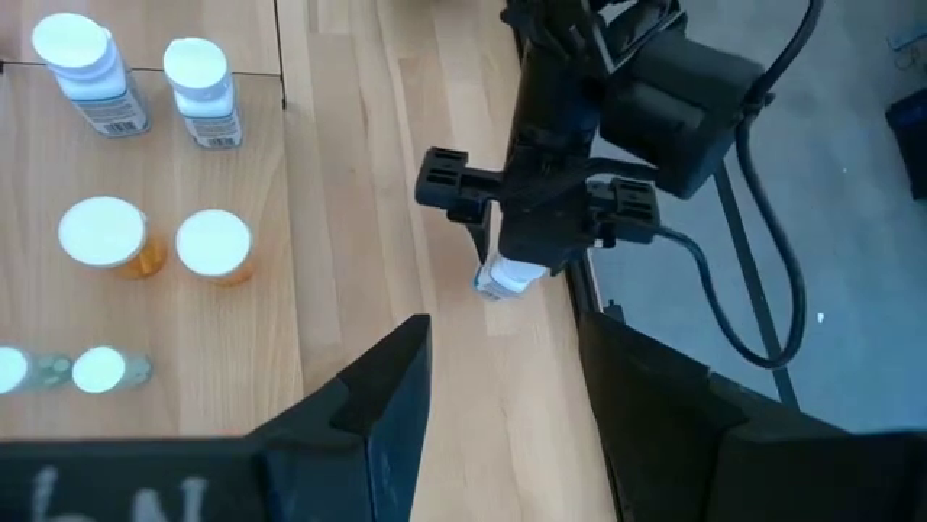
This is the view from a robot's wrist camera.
Operator: What is the full left/right, up/down, forward/back move of the jaws toward the white bottle at <76, 45>?
Robot: 25.4 centimetres to the left / 8.0 centimetres up / 22.6 centimetres forward
Operator: Tell me the sideways offset of the white cap at <102, 226> relative to the end effector.
Robot: 23.5 centimetres to the left
